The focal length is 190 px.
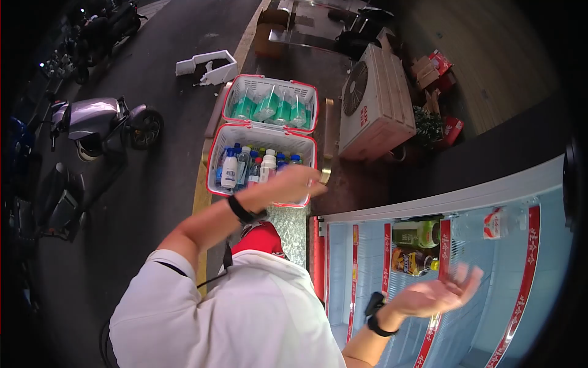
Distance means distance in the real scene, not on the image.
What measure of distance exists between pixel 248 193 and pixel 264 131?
1.519 ft

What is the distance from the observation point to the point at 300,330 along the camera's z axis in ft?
0.89

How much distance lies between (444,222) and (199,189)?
1.51m

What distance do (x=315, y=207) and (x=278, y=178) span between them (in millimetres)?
1130

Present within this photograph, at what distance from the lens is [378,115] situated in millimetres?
933

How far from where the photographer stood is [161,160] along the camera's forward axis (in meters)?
1.34

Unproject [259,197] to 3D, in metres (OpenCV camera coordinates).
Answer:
(-0.065, 0.027, 0.380)

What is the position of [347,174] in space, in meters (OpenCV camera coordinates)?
(0.456, -0.079, 1.494)

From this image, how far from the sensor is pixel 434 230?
1.322ft

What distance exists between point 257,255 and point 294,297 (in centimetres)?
20.2

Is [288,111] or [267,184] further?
[288,111]

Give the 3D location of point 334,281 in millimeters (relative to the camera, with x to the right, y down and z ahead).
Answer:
(286, 645, 1110)

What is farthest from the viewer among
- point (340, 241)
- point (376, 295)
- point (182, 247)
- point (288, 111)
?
point (340, 241)

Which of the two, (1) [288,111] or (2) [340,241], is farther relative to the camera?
(2) [340,241]

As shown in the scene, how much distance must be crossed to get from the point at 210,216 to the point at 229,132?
0.55 m

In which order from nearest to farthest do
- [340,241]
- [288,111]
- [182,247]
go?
[182,247], [288,111], [340,241]

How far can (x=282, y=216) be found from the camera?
1404 millimetres

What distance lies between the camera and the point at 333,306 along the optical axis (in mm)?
1074

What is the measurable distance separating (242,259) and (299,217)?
3.108ft

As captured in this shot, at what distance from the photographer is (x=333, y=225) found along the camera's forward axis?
1151 mm

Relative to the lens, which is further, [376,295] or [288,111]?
[288,111]

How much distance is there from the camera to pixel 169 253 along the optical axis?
0.24 m

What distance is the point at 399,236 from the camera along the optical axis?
0.54 meters
